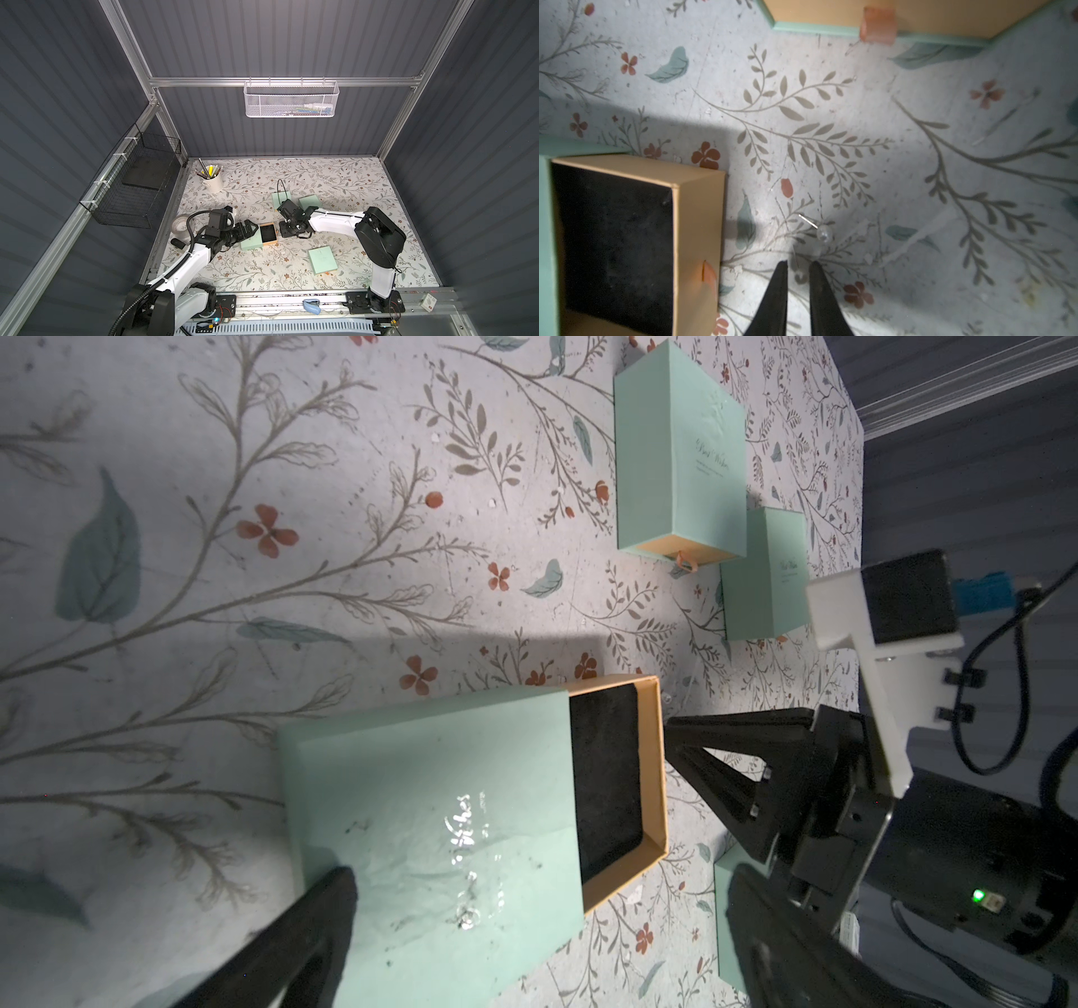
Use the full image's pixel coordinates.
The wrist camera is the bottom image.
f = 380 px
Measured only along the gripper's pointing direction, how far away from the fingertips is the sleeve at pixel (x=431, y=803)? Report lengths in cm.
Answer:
1.3 centimeters
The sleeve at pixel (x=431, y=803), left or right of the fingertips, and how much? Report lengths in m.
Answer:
left 0.028 meters
